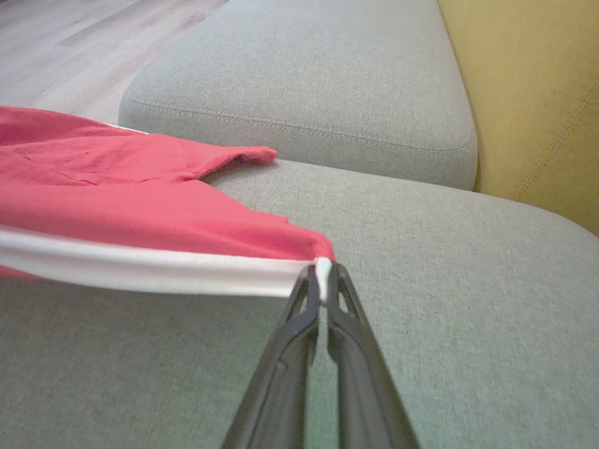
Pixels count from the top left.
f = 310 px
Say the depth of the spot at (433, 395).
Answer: About 16.4 cm from the camera.
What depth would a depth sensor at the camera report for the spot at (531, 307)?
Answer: 21.0 cm or so.
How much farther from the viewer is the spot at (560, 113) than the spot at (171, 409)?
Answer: Roughly 18.3 cm farther from the camera.
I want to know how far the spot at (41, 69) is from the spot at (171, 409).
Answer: Approximately 168.4 cm.
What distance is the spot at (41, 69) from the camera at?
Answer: Somewhere near 131.8 cm.
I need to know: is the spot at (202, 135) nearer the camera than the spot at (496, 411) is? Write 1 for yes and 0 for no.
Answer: 0
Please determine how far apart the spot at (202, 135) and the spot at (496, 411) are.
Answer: It comes to 45.3 cm.
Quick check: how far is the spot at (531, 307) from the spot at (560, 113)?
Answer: They're about 26.2 cm apart.
